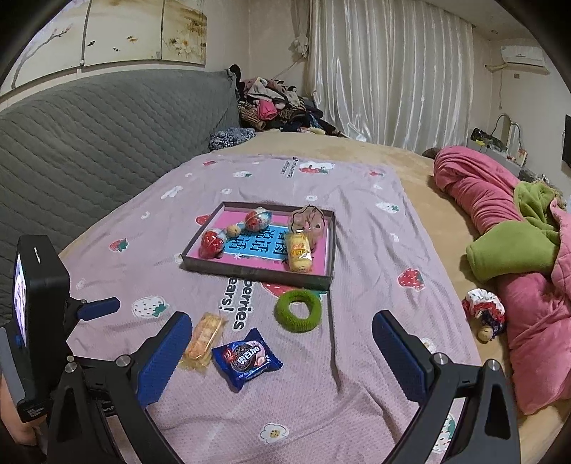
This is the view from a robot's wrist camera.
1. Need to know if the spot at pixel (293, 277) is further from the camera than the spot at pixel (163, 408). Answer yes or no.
yes
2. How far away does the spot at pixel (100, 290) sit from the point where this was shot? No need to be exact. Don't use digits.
thirty-five centimetres
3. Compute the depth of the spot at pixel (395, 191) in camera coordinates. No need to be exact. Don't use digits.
seventy centimetres
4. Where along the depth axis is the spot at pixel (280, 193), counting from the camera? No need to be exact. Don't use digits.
sixty-five centimetres
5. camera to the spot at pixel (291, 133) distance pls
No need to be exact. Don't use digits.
one hundred fifty-four centimetres
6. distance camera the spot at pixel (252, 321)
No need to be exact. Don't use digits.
thirty-three centimetres
